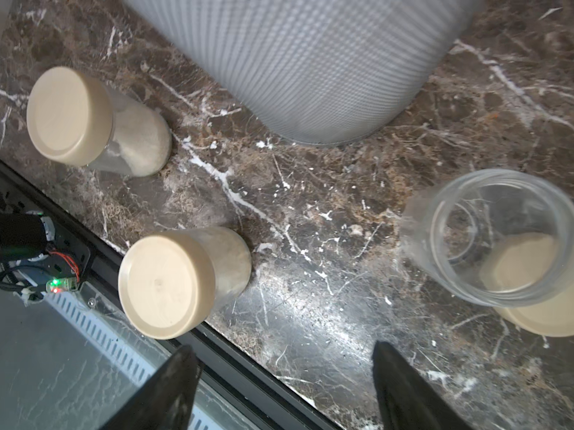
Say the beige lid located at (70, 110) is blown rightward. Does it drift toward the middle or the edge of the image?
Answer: the middle
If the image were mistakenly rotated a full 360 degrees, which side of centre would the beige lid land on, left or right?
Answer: left
